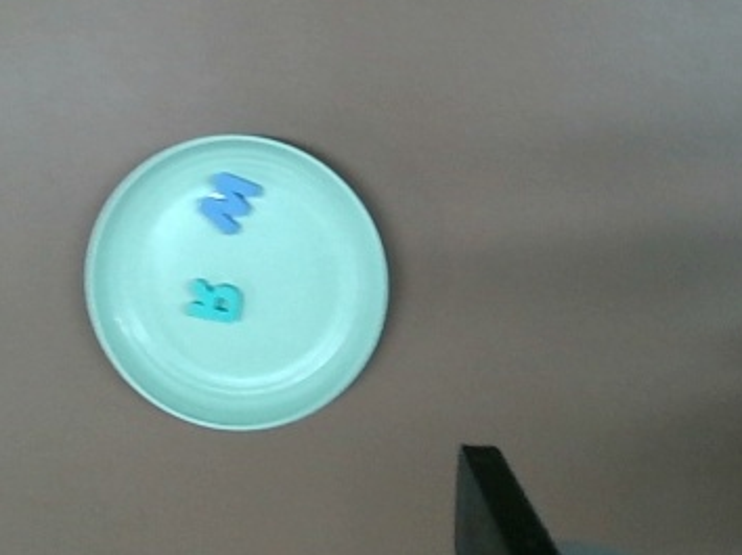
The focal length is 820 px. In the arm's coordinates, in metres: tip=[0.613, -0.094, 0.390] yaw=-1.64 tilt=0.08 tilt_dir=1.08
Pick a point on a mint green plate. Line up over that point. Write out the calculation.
Mint green plate: pixel (237, 279)
Spot straight below the gripper: (297, 237)
Offset right in the image: about -0.042 m
Offset up in the image: about -0.029 m
Image right, in the arm's axes = (cos(yaw), sin(yaw)) = (cos(-1.64), sin(-1.64)) = (-0.069, -0.998)
Image up, in the arm's axes = (-sin(yaw), cos(yaw)) = (0.998, -0.069)
Move = offset right * image right + offset up * image up = -0.042 * (-0.069, -0.998) + (-0.029) * (0.998, -0.069) = (-0.026, 0.044) m
Target = tip + move = (0.613, -0.094) + (-0.026, 0.044) = (0.587, -0.050) m
Distance to move = sqrt((-0.026)^2 + 0.044^2) = 0.051 m
Lined up before moving (within 0.02 m)? 0.051 >= 0.02, so no
